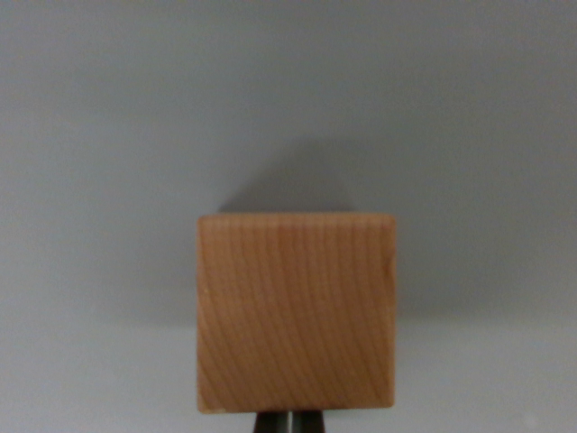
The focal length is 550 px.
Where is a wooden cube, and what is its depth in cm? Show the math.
Location: (297, 286)
Edges: (198, 313), (394, 312)
Apparent span = √((394 − 198)² + (313 − 312)²) = 196 px
Real span ≈ 4.3 cm
Distance = focal length × real span / apparent span = 550 × 4.3 / 196 = 12.1 cm
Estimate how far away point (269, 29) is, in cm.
15.9
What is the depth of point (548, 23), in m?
0.164
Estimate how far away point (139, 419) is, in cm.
16.2
